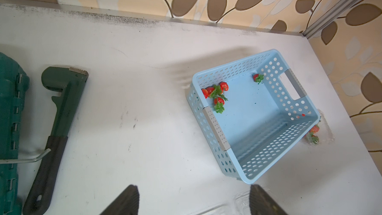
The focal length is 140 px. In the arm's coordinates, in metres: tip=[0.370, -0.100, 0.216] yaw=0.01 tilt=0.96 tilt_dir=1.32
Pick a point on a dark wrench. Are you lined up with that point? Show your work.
Dark wrench: at (55, 127)
Going straight down, the gripper lands at: (156, 185)
Offset right in the picture ~ -0.171 m
Offset up in the picture ~ 0.081 m
Picture right, in the arm's axes = (cos(yaw), sin(yaw)) = (cos(0.01), sin(0.01)) = (1.000, 0.010)
Picture up, in the arm's axes = (-sin(yaw), cos(yaw)) = (-0.010, 1.000)
Move = offset right * picture right + offset up * picture up = -0.171 * (1.000, 0.010) + 0.081 * (-0.010, 1.000) = (-0.172, 0.079) m
Target = tip + move = (0.370, -0.100) + (-0.172, 0.079) = (0.198, -0.021) m
Distance to move = sqrt((-0.172)**2 + 0.079**2) = 0.189 m
Lined up (within 0.02 m)? 0.189 >= 0.02, so no
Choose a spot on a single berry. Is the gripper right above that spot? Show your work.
Single berry: at (258, 77)
Going straight down, the gripper lands at: (156, 185)
Offset right in the picture ~ 0.268 m
Offset up in the picture ~ 0.270 m
Picture right, in the arm's axes = (cos(yaw), sin(yaw)) = (cos(0.01), sin(0.01)) = (1.000, 0.010)
Picture up, in the arm's axes = (-sin(yaw), cos(yaw)) = (-0.010, 1.000)
Move = offset right * picture right + offset up * picture up = 0.268 * (1.000, 0.010) + 0.270 * (-0.010, 1.000) = (0.265, 0.273) m
Target = tip + move = (0.370, -0.100) + (0.265, 0.273) = (0.635, 0.173) m
Distance to move = sqrt(0.265**2 + 0.273**2) = 0.380 m
Lined up (within 0.02 m)? 0.380 >= 0.02, so no
